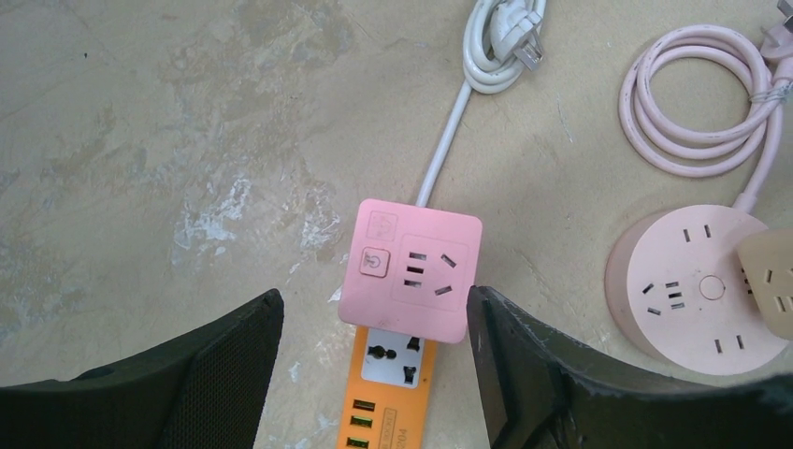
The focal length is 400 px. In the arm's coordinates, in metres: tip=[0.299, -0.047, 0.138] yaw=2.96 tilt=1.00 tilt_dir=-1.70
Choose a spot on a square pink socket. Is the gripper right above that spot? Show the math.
Square pink socket: at (411, 271)
Where the gripper would land: (390, 293)
Offset right in the picture ~ 0.010 m
Offset up in the picture ~ 0.009 m
Picture right, in the arm's axes = (cos(yaw), sin(yaw)) = (cos(2.96), sin(2.96)) = (-0.984, 0.181)
Picture up, in the arm's axes = (-sin(yaw), cos(yaw)) = (-0.181, -0.984)
Move = offset right * picture right + offset up * picture up = 0.010 * (-0.984, 0.181) + 0.009 * (-0.181, -0.984) = (-0.011, -0.007) m
Goal = tip + move = (0.299, -0.047) + (-0.011, -0.007) = (0.288, -0.054) m
Distance to move = sqrt((-0.011)**2 + (-0.007)**2) = 0.013 m
Lined up (within 0.02 m)? 0.013 < 0.02, so yes
